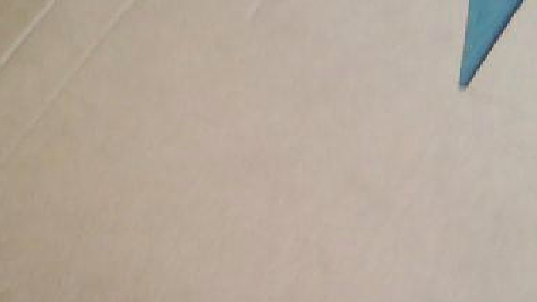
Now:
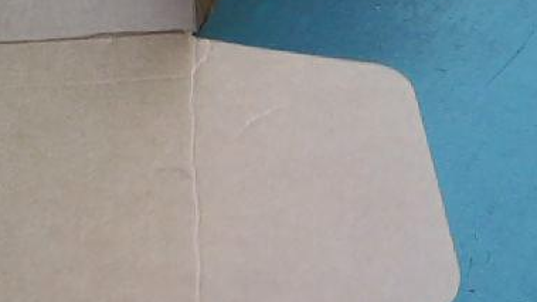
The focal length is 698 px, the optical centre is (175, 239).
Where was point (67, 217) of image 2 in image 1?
out of view
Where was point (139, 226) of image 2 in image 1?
[65, 298]
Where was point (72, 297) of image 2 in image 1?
out of view
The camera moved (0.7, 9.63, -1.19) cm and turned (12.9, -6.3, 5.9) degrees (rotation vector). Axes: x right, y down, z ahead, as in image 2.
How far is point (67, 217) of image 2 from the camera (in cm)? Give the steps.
In image 1: out of view, so can't triangulate
Depth ≈ 29.3 cm
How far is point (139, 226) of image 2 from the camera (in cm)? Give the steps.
In image 1: (65, 298)
Lens distortion: small
Without the rotation = (65, 298) rotated by (-12.9, 6.3, -5.9) degrees = (155, 468)
Parallax in y = 468 − 226 = 242 px
Pixels from centre = 468 − 239 = 229 px
Depth = (focal length × move down − pixels from centre × move ahead) ÷ parallax = (698 × 9.63 − 229 × (-1.19)) ÷ 242 = (6721.74 − (-272.51)) ÷ 242 = 6994.25 ÷ 242 = 28.9 cm
